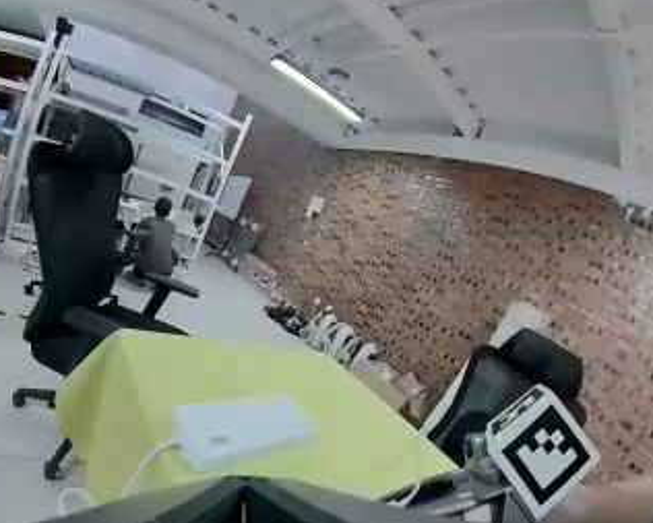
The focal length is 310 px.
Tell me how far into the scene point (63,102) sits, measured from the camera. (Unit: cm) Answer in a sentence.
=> The distance from the camera to point (63,102) is 224.8 centimeters.
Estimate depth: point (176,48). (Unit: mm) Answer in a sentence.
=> Point (176,48) is at a depth of 2961 millimeters.
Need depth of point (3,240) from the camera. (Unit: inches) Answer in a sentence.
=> From the viewpoint of this photo, point (3,240) is 76.3 inches away.
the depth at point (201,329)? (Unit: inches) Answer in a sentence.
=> The distance between the lens and point (201,329) is 93.9 inches.
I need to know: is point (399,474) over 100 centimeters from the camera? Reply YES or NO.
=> NO
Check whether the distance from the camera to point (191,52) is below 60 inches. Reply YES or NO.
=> NO
